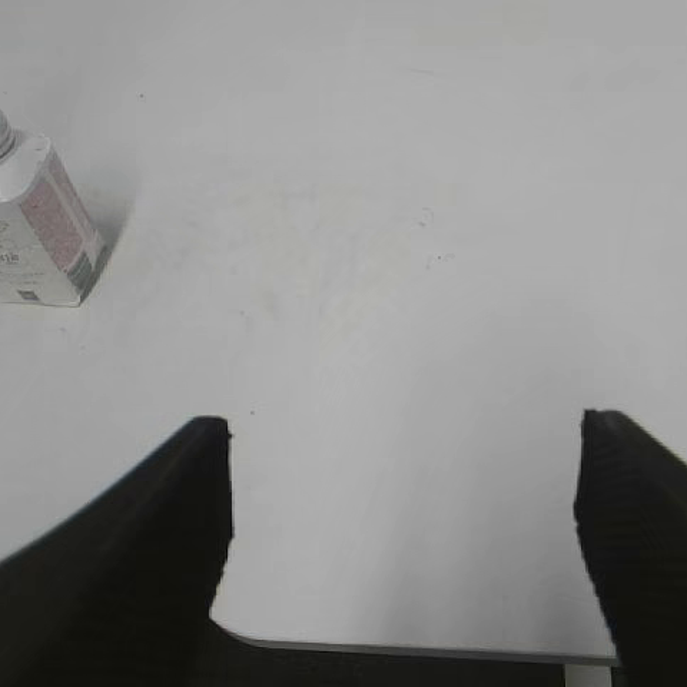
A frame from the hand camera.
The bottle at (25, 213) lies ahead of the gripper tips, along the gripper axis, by 10.7 inches.
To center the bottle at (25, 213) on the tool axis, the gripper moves 7.8 inches to the left and 1.3 inches down.
